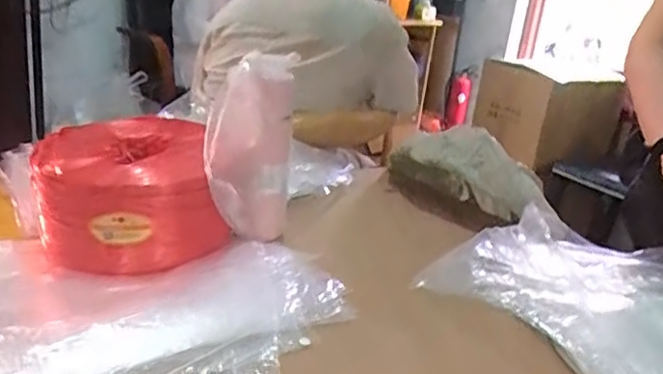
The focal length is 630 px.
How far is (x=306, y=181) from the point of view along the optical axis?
101.0cm

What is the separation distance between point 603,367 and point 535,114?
80.38 inches

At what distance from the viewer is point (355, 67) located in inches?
49.67

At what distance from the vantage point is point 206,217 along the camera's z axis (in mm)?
788

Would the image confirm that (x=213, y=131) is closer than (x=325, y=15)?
Yes

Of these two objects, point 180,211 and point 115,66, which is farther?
point 115,66

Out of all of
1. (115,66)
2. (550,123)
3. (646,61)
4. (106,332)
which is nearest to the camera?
(106,332)

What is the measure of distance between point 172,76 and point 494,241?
1645 mm

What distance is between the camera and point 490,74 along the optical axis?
2.448 metres

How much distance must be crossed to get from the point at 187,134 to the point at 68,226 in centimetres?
20.1

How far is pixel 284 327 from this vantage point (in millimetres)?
730

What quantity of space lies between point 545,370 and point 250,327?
330 mm

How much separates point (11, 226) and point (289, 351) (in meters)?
0.456

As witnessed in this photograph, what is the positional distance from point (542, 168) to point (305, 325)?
6.103 feet

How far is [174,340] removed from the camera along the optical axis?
25.84 inches

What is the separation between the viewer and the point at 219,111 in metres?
0.806

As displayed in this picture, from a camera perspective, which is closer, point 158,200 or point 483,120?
point 158,200

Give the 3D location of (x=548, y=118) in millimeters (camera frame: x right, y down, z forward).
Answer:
(801, -254, 2329)

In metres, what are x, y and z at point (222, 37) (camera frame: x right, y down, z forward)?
(-0.203, -0.278, 1.171)

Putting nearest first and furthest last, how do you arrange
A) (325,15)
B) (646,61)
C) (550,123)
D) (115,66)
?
(646,61) < (325,15) < (115,66) < (550,123)

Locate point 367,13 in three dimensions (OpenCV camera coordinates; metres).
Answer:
(0.073, -0.349, 1.276)

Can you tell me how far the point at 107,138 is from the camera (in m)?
0.839

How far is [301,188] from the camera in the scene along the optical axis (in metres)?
0.994
